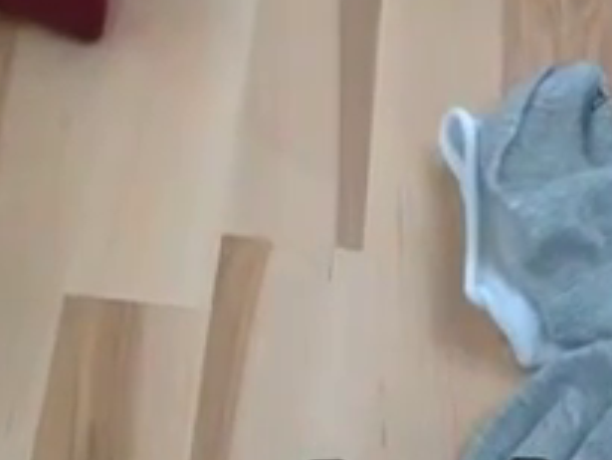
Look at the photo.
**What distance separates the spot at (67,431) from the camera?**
26.5 centimetres

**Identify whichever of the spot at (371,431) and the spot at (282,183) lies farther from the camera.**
the spot at (282,183)

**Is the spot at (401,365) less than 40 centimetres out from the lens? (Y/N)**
Y

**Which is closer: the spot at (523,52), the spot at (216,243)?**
the spot at (216,243)

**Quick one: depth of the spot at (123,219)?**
30.0 centimetres

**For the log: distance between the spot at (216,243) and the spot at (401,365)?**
6.8 centimetres

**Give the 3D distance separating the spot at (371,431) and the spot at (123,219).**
10.0 centimetres

